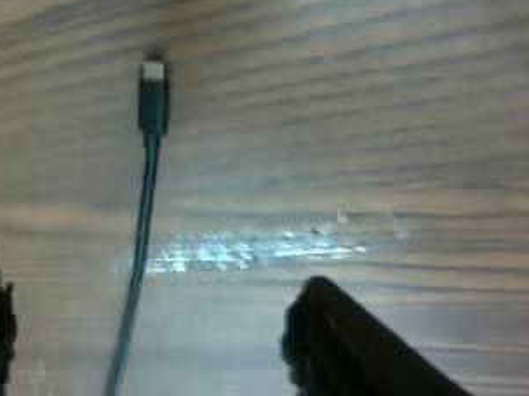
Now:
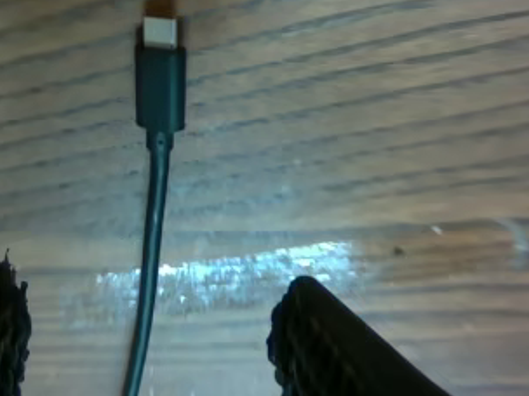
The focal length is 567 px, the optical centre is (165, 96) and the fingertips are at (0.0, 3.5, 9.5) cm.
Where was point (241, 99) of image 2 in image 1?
[205, 118]
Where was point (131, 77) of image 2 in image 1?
[135, 99]
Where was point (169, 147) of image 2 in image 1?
[158, 147]
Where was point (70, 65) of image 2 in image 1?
[97, 89]
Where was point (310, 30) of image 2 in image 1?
[248, 74]
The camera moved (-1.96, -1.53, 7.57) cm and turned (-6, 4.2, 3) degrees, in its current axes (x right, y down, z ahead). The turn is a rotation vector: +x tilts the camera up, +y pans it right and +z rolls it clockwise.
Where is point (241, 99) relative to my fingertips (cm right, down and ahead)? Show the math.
In image 1: (205, 118)
Lens distortion: small
With the camera's turn undone = (205, 118) rotated by (6, -4.2, -3) degrees = (163, 58)
Disparity in x = 163 − 241 = -78 px
Pixels from centre = 163 − 165 = -2 px
Depth = (focal length × move right − pixels from centre × move ahead) ÷ disparity = (567 × (-1.96) − (-2) × 7.57) ÷ (-78) = (-1111.32 − (-15.14)) ÷ (-78) = -1096.18 ÷ (-78) = 14.1 cm
Right of the camera = (x − centre x) × depth ÷ focal length = (241 − 165) × 14.1 ÷ 567 = 1.9 cm
Down from the camera = (y − centre y) × depth ÷ focal length = (99 − 96) × 14.1 ÷ 567 = 0.1 cm
From the fingertips = (right, down, depth) − fingertips = (1.9, 0.1, 14.1) − (0.0, 3.5, 9.5) = (1.9, -3.4, 4.6) cm
Would closing now pinch that exact spot? no
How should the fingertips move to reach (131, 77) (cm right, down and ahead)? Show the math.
In image 1: (135, 99)
Lens distortion: small
With the camera's turn undone = (135, 99) rotated by (6, -4.2, -3) degrees = (91, 42)
Disparity in x = 91 − 131 = -40 px
Pixels from centre = 91 − 165 = -74 px
Depth = (focal length × move right − pixels from centre × move ahead) ÷ disparity = (567 × (-1.96) − (-74) × 7.57) ÷ (-40) = (-1111.32 − (-560.18)) ÷ (-40) = -551.14 ÷ (-40) = 13.8 cm
Right of the camera = (x − centre x) × depth ÷ focal length = (131 − 165) × 13.8 ÷ 567 = -0.8 cm
Down from the camera = (y − centre y) × depth ÷ focal length = (77 − 96) × 13.8 ÷ 567 = -0.5 cm
From the fingertips = (right, down, depth) − fingertips = (-0.8, -0.5, 13.8) − (0.0, 3.5, 9.5) = (-0.8, -4.0, 4.3) cm
Would closing now pinch that exact spot? no
